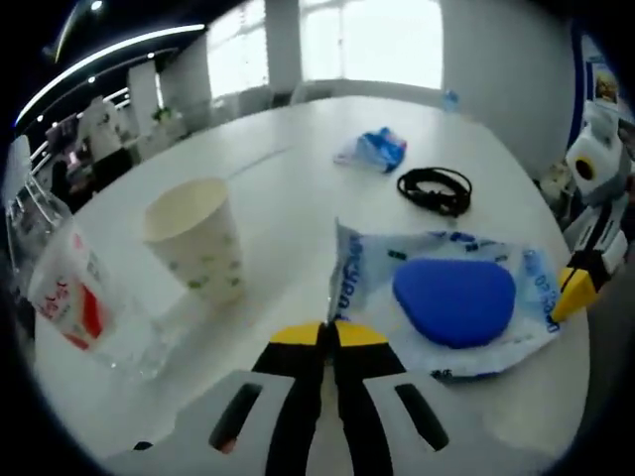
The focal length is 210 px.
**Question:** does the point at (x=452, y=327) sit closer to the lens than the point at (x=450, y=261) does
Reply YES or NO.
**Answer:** YES

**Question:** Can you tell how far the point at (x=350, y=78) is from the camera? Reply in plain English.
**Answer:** The camera sees the point at (x=350, y=78) at a depth of 199.1cm.

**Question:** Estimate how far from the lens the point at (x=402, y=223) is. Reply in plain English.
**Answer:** By my estimate, the point at (x=402, y=223) is 20.9cm from the camera.

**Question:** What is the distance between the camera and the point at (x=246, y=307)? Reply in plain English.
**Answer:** Relative to the camera, the point at (x=246, y=307) sits at a depth of 14.1cm.

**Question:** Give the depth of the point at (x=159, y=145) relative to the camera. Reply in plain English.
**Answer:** The point at (x=159, y=145) has a depth from the camera of 188.1cm.

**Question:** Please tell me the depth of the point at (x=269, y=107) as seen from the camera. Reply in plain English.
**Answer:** The distance between the lens and the point at (x=269, y=107) is 211.0cm.

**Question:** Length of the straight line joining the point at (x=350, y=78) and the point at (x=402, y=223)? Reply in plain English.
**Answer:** A string stretched from the point at (x=350, y=78) to the point at (x=402, y=223) would measure 254.9cm.

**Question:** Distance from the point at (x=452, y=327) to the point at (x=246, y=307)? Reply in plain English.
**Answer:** The distance from the point at (x=246, y=307) to the point at (x=452, y=327) is 14.4cm.

